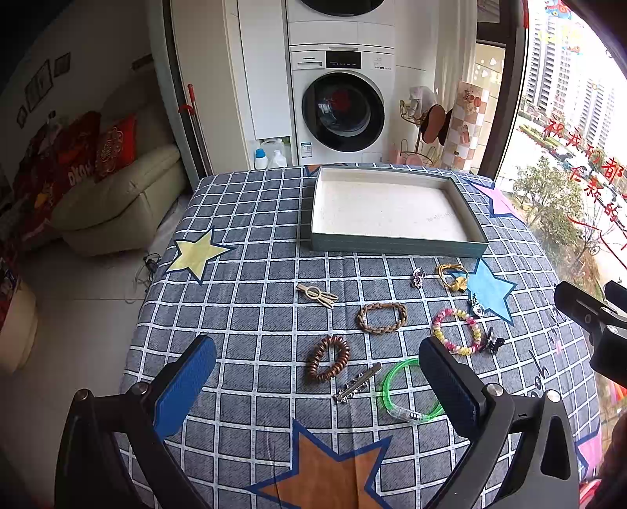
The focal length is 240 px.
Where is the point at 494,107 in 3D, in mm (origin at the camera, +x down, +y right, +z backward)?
(-862, 959, -815)

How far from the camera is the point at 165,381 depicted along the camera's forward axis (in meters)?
0.070

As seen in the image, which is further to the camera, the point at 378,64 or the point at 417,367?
the point at 378,64

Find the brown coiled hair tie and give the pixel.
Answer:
(327, 358)

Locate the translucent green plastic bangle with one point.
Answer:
(408, 392)

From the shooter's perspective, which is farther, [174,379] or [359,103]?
[359,103]

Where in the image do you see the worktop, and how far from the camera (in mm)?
(251,329), 288 mm

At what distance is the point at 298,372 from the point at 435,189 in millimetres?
461

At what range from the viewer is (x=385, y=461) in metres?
0.181

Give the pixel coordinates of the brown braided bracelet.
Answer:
[382,317]

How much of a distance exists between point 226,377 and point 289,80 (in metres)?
1.458

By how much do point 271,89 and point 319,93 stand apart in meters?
0.286

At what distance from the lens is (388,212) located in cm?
41.4

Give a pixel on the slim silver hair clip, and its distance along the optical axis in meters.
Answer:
[357, 383], 0.234 meters

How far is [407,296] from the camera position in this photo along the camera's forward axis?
0.308m

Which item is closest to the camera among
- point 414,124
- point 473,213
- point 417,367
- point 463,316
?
point 417,367

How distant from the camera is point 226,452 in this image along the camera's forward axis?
0.189 metres

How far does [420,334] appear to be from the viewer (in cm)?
27.2

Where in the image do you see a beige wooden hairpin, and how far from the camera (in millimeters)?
[318,295], 315 millimeters

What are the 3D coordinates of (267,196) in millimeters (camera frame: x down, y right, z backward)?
(-144, -98, -469)

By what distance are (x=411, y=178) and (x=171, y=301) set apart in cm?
51.0

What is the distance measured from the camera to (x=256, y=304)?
12.18 inches

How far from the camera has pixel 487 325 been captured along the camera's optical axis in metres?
0.268
